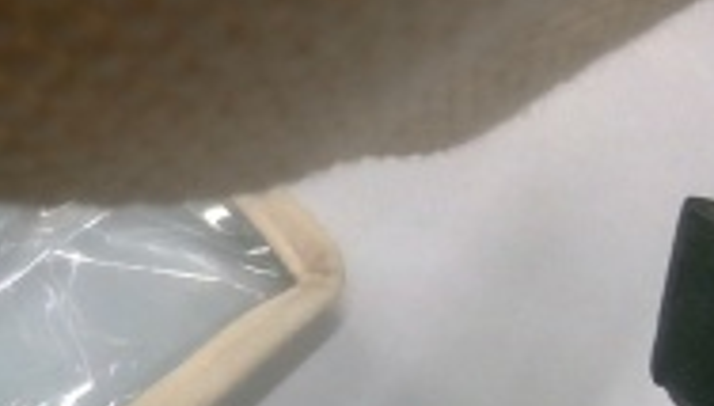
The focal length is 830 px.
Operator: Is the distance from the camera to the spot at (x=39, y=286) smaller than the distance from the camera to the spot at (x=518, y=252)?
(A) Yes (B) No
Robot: (A)
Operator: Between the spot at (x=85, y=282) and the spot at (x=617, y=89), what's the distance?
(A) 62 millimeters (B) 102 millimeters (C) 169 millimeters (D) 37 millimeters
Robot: (C)
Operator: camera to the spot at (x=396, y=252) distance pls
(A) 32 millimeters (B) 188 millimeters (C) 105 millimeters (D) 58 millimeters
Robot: (B)
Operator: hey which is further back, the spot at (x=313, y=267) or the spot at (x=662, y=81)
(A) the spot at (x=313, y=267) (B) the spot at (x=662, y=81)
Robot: (B)
